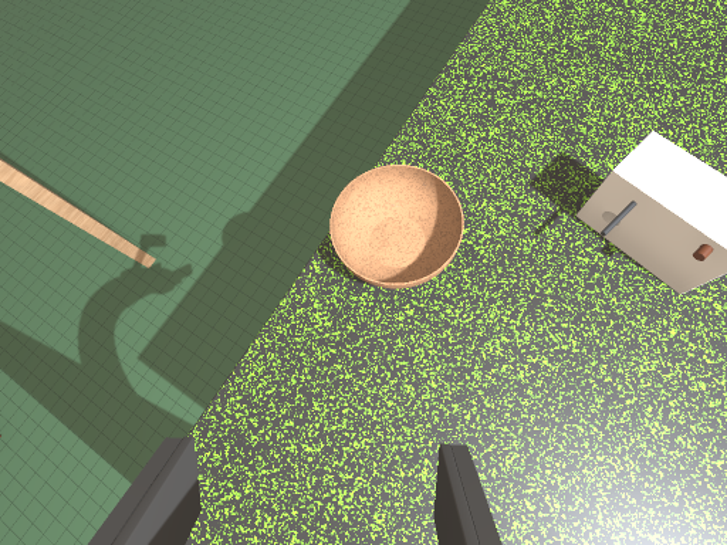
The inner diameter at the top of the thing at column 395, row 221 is 11.1 centimeters.
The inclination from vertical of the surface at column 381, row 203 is 54°.
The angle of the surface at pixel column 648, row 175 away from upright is 90°.
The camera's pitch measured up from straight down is 21°.
